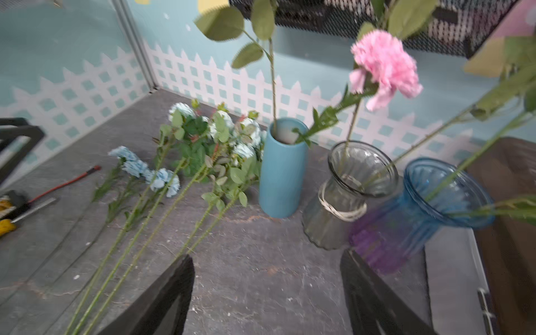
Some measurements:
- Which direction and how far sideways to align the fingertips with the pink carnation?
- 100 mm to the right
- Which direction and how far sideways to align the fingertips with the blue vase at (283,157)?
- 31 mm to the right
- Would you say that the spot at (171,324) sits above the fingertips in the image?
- no
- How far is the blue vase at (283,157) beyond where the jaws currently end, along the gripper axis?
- 222 mm
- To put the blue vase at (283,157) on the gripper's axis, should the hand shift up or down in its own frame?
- down
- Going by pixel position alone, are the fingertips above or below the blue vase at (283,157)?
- below
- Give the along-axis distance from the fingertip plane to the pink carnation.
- 121 mm
